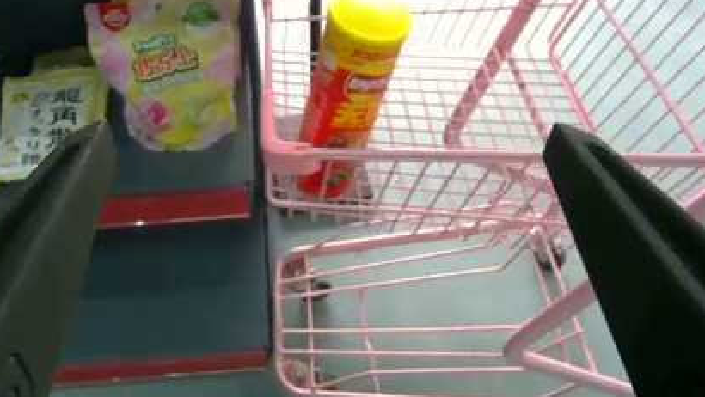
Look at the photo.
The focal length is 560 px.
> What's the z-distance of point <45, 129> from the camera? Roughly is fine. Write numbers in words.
six hundred ninety-eight millimetres
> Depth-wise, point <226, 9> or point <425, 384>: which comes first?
point <226, 9>
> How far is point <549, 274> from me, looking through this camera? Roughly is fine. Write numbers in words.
one thousand two hundred forty-three millimetres
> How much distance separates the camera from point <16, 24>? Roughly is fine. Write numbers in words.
seven hundred sixty-nine millimetres
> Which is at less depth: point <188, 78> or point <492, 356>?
point <188, 78>
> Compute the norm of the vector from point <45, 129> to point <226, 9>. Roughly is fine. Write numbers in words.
two hundred ninety-five millimetres
